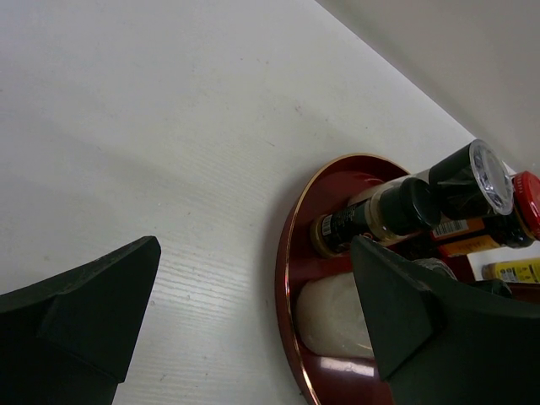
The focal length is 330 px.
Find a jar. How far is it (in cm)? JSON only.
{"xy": [402, 210], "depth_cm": 22.6}
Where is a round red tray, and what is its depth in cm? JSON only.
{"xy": [329, 380], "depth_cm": 26.5}
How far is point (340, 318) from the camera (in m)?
0.231
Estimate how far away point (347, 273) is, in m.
0.255
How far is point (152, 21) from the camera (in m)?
0.284
